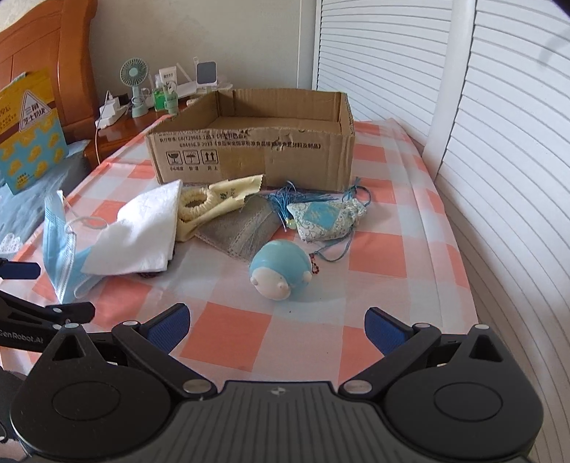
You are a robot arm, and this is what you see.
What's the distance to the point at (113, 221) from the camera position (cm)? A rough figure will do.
Around 29 centimetres

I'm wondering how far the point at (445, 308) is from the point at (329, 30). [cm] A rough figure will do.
Around 96 centimetres

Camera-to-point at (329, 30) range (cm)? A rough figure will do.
Around 76 centimetres

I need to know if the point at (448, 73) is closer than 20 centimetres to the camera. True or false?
False

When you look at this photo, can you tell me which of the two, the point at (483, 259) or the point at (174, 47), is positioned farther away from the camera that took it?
The point at (174, 47)

